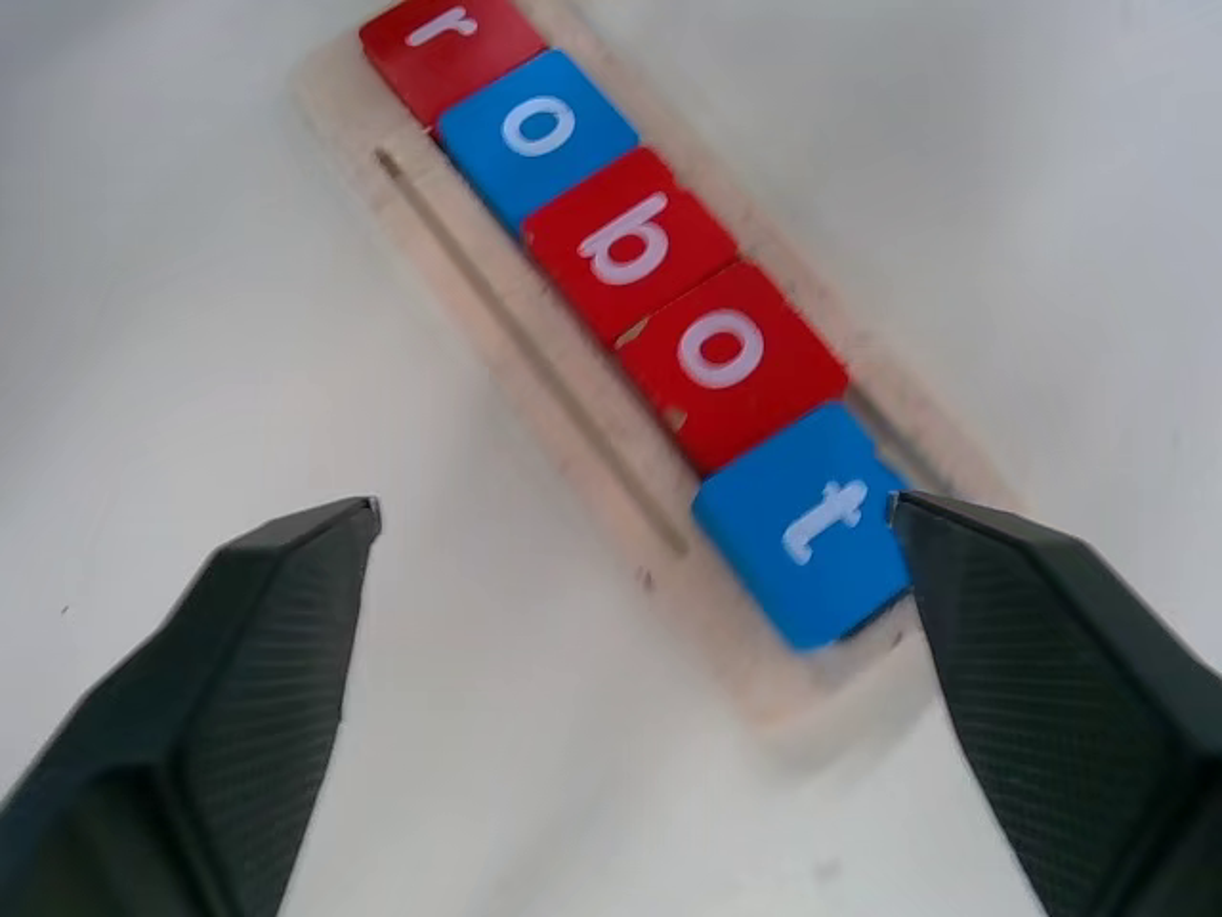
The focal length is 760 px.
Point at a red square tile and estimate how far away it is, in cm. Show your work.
Pixel: (728, 363)
Endpoints: (660, 416), (801, 318)
Apparent size = √((801 − 660)² + (416 − 318)²) = 172 px
True size ≈ 3.3 cm
Distance from the camera = focal length × true size / apparent size = 760 × 3.3 / 172 = 14.6 cm
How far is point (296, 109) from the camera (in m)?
0.190
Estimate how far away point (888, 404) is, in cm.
14.7
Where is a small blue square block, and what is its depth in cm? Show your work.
Pixel: (795, 511)
Endpoints: (760, 446), (879, 608)
Apparent size = √((879 − 760)² + (608 − 446)²) = 201 px
True size ≈ 3.4 cm
Distance from the camera = focal length × true size / apparent size = 760 × 3.4 / 201 = 12.9 cm
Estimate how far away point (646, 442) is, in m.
0.149
